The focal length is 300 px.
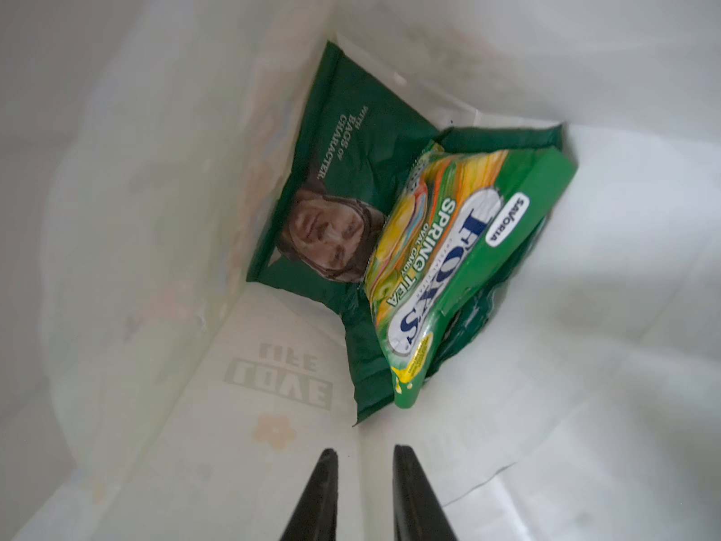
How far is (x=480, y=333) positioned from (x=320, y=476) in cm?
12.0

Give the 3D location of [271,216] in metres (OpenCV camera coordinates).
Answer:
(-0.078, -0.043, 0.269)

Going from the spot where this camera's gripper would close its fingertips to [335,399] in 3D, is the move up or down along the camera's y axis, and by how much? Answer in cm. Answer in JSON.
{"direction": "down", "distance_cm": 3.4}

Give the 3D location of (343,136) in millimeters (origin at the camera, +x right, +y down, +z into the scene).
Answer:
(-14, -101, 252)

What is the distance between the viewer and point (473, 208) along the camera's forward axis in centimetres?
16.0

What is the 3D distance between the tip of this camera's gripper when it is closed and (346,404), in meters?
0.136

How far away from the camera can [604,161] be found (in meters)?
0.125

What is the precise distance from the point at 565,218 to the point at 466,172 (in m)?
0.056

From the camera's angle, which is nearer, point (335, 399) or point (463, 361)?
point (463, 361)

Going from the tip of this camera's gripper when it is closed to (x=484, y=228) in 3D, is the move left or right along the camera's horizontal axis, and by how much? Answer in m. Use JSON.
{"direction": "right", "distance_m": 0.058}

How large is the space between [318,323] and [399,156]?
0.154 metres

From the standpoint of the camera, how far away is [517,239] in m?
0.145

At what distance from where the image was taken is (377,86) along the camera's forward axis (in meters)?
0.239

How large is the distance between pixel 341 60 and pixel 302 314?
0.196m

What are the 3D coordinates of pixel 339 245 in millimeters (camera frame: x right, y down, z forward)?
(-19, -21, 278)

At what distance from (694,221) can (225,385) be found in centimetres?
23.5

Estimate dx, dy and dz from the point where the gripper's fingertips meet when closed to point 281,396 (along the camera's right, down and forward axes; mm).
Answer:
(-57, 25, 113)

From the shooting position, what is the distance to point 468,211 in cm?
16.3

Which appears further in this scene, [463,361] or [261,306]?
[261,306]

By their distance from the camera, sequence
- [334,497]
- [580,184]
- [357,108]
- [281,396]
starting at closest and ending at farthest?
[334,497] < [580,184] < [281,396] < [357,108]

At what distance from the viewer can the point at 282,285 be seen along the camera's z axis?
0.943ft

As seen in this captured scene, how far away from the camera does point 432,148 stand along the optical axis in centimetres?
23.2

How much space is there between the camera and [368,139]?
0.251 metres

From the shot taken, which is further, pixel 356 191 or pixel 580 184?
pixel 356 191

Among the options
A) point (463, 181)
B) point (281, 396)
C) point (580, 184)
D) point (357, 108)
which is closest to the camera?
point (580, 184)

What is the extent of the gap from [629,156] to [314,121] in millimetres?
208

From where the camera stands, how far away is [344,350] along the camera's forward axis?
26.6cm
